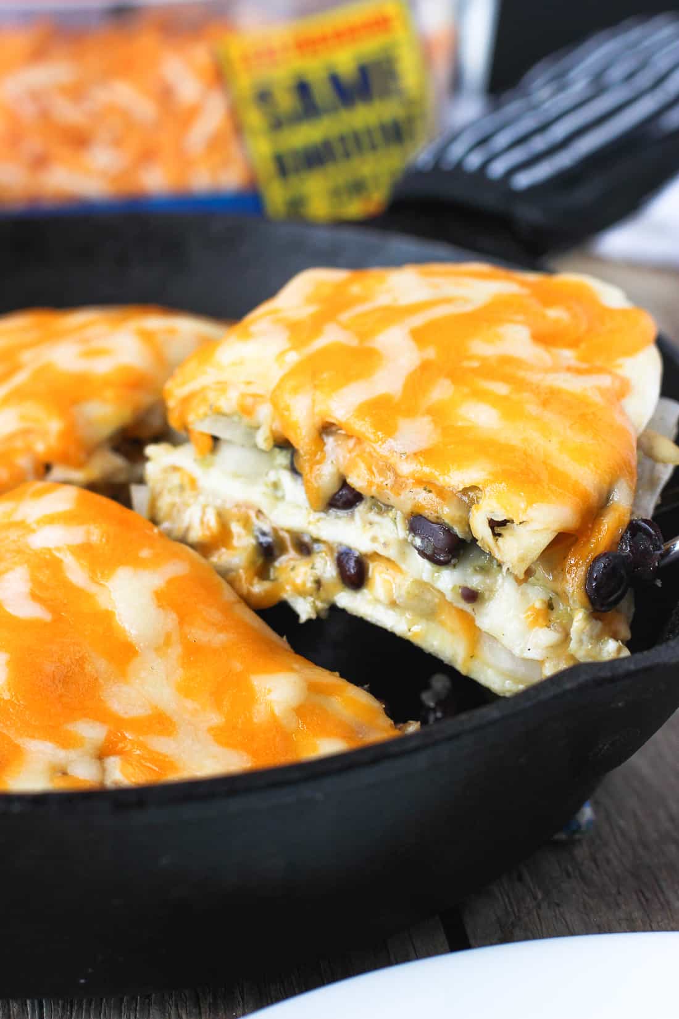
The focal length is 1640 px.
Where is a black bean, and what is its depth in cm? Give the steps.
Position in the image: (641, 548)
Opposite edges: (641, 518), (642, 579)
Apparent span = √((642 - 641)² + (579 - 518)²) = 61 px
True span ≈ 1.2 cm
Depth = focal length · true span / apparent span = 1640 · 1.2 / 61 = 32.3 cm
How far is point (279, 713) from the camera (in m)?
0.309
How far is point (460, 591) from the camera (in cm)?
34.1
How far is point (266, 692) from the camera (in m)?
0.312
